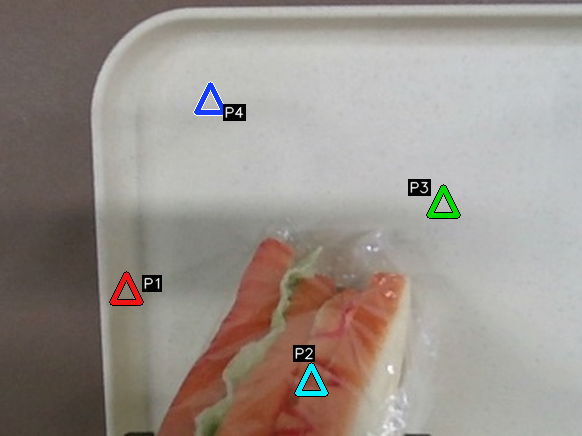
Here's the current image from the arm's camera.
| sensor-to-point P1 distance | 9 inches |
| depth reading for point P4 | 8 inches |
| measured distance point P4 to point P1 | 3 inches |
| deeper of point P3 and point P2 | point P3 |
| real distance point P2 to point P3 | 3 inches |
